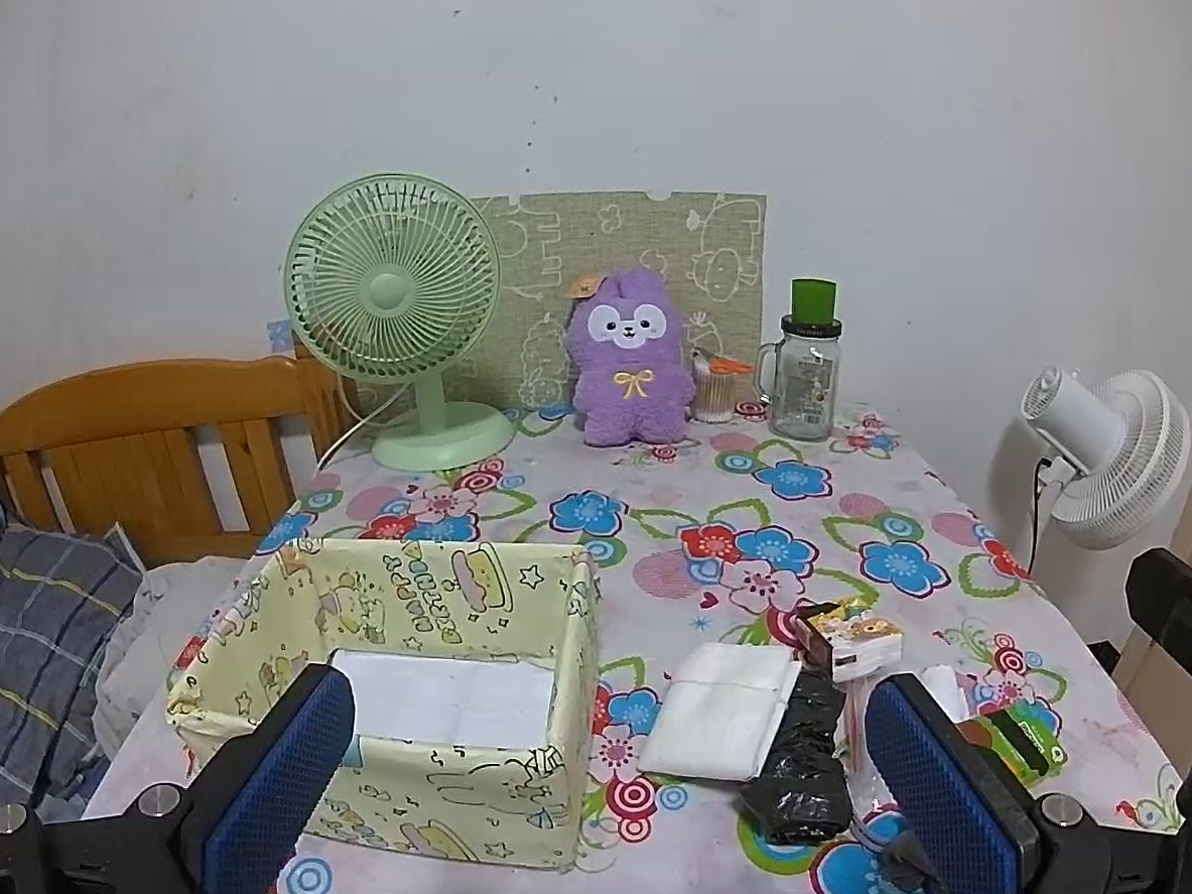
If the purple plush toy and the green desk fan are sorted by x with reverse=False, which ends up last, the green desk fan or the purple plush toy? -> The purple plush toy.
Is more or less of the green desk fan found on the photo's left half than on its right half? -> More.
